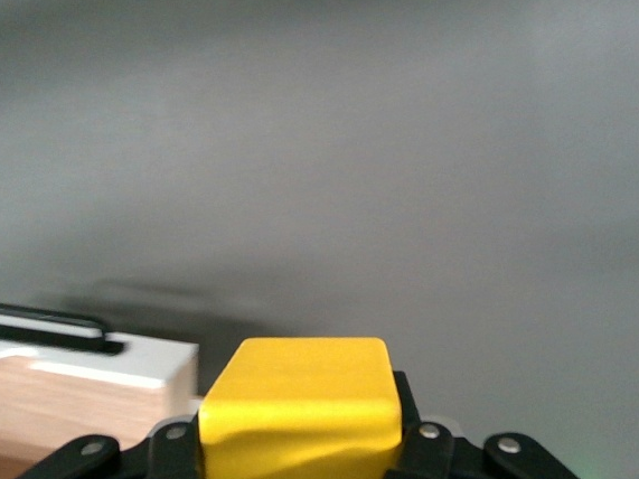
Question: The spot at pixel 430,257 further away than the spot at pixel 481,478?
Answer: Yep

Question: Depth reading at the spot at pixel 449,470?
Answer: 9.8 cm

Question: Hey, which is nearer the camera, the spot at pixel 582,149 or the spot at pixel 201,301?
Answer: The spot at pixel 582,149

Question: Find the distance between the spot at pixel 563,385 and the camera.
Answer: 57.5 cm

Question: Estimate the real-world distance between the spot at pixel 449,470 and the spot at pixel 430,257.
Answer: 46.5 cm

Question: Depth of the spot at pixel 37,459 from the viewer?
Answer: 55.2 cm

